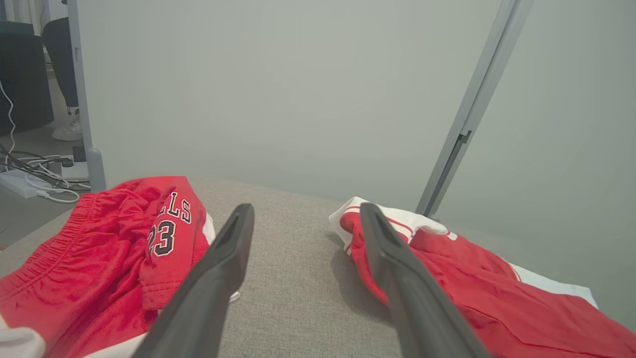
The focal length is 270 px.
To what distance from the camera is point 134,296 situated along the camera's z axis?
7.96 inches

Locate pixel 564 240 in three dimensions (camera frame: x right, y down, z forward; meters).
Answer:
(0.768, 0.189, 0.806)

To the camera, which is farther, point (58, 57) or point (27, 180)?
point (58, 57)

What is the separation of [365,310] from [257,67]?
592 mm

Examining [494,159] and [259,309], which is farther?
[494,159]

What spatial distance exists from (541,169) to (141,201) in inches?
36.35

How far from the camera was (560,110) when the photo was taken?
67.2cm

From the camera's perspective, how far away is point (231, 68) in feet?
2.13

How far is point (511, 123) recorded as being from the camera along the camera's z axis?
2.270 feet

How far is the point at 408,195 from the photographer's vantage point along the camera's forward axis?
76.5 centimetres

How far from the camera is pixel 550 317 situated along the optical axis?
23.6cm

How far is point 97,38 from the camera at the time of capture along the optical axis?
0.62m

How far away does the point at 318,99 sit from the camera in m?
0.67

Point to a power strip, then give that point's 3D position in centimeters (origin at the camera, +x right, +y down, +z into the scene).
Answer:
(17,183), at (-109.6, 1.3, 89.7)

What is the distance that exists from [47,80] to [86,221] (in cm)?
186.7

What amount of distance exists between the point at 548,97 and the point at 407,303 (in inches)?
33.36

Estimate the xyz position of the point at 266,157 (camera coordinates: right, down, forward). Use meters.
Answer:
(-0.139, -0.059, 0.729)
